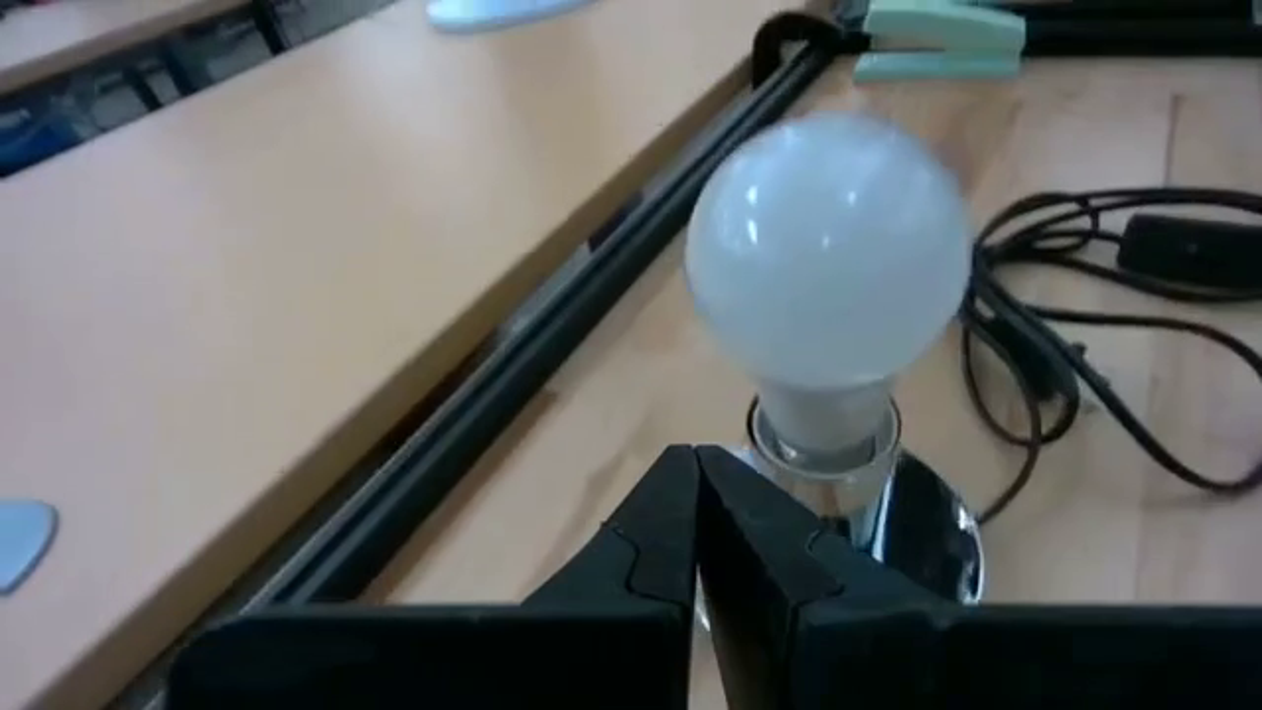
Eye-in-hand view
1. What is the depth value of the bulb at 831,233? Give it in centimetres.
That's 11.4 cm.
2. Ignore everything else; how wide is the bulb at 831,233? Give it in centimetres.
Best guess: 5.3 cm.
